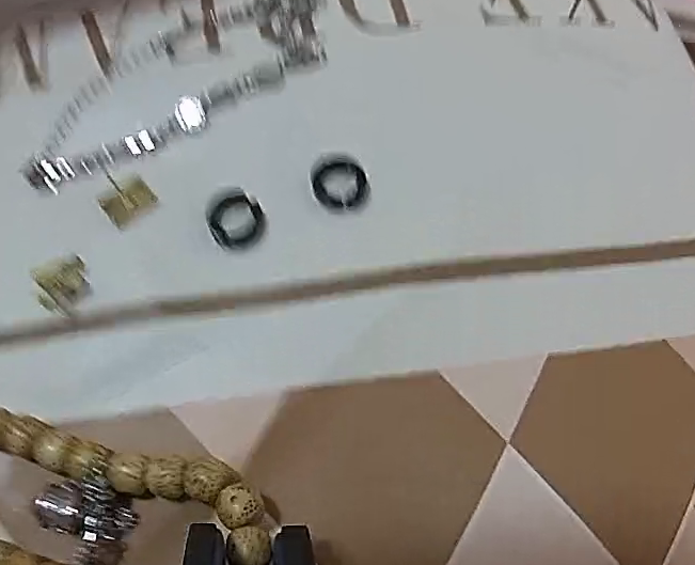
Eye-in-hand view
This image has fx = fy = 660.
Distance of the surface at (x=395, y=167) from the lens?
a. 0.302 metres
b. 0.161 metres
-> b. 0.161 metres
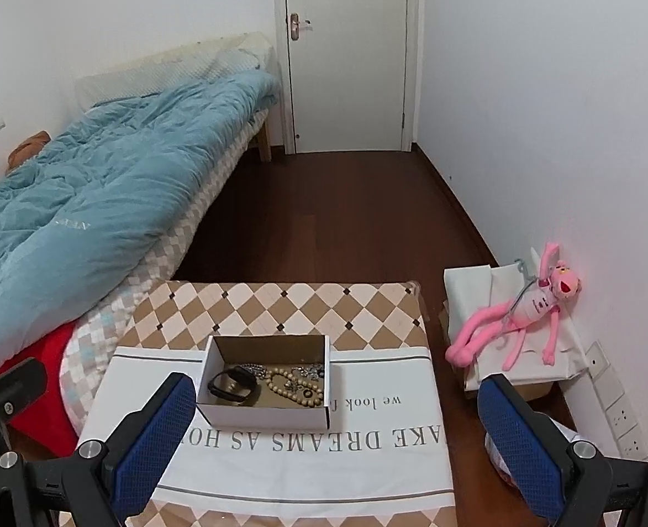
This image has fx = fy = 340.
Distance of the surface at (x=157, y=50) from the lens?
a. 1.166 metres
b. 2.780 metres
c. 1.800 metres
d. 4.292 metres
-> c. 1.800 metres
